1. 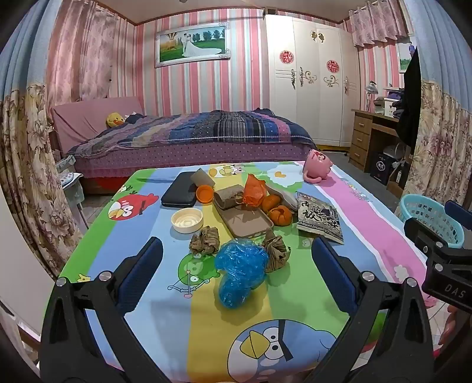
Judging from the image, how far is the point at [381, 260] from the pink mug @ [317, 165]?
31.3 cm
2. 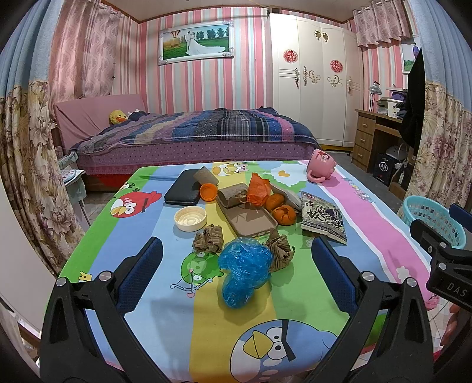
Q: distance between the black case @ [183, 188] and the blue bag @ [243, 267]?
27.7 cm
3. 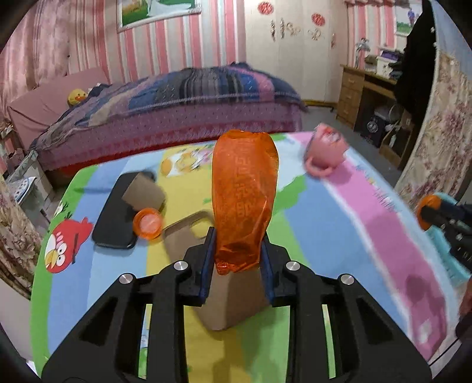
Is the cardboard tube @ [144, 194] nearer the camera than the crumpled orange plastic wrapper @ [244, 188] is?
No
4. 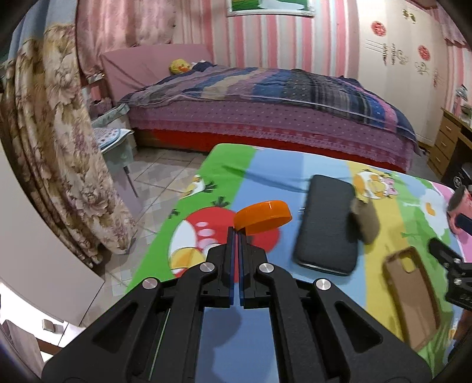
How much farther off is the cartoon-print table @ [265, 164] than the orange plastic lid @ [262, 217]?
21.3 cm
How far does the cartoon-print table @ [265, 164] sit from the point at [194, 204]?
14.3 cm
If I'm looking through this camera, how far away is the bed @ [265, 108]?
91.8 cm
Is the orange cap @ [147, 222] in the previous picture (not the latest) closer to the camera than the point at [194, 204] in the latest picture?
Yes
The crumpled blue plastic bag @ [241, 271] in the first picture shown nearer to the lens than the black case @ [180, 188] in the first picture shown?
Yes
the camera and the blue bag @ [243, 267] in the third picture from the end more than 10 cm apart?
Yes
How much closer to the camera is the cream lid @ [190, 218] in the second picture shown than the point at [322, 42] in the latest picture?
146.4 cm
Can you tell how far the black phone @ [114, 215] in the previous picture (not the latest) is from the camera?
23.1 cm
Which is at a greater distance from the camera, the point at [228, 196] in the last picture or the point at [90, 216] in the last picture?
The point at [90, 216] in the last picture
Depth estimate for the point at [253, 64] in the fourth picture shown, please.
239.1 cm
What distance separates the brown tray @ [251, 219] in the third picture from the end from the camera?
33.3 cm
